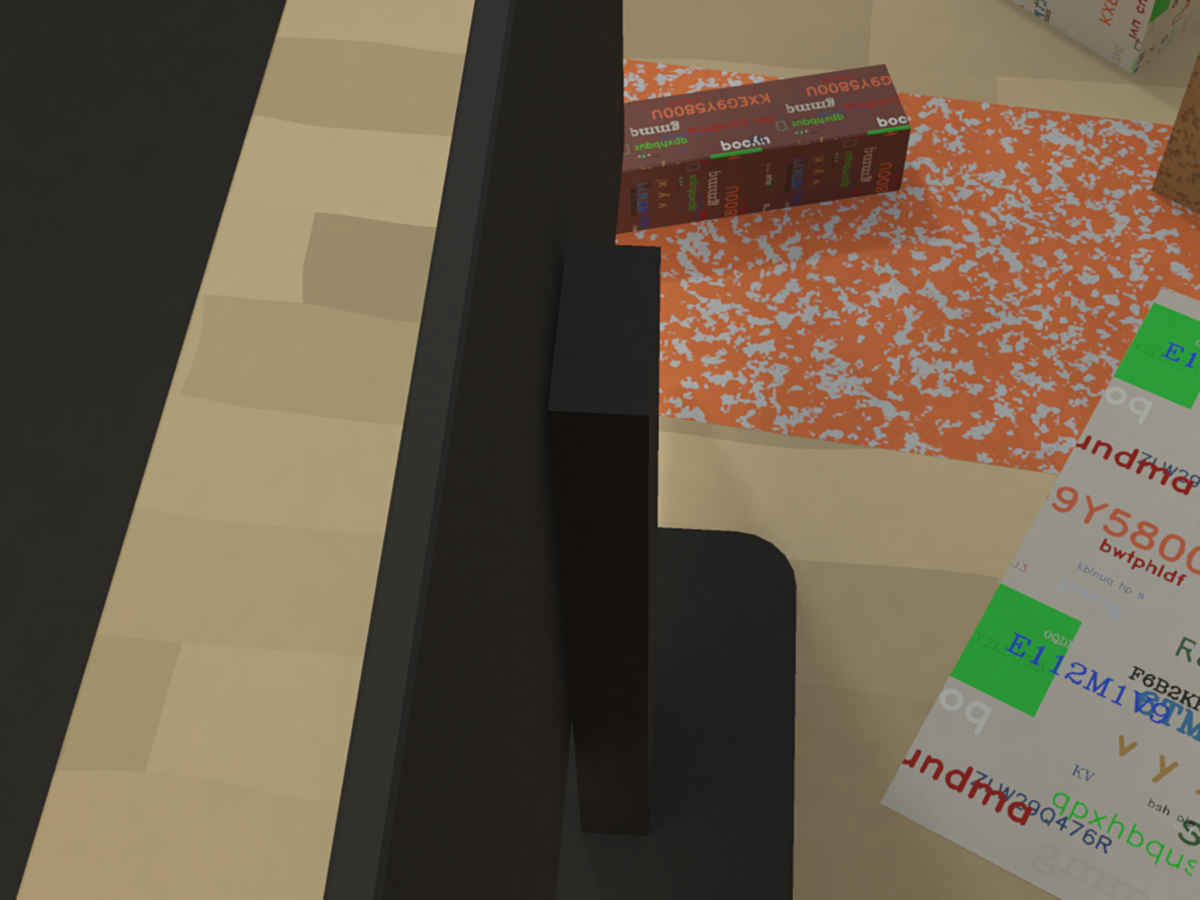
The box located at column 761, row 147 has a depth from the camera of 804 mm.
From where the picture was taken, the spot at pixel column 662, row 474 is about 755 mm away.
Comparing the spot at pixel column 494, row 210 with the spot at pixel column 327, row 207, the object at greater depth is the spot at pixel column 327, row 207.
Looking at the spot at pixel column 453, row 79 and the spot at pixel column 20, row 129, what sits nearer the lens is the spot at pixel column 453, row 79.
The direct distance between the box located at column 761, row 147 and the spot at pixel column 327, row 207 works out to 213 mm.
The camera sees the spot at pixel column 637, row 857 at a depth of 647 mm.
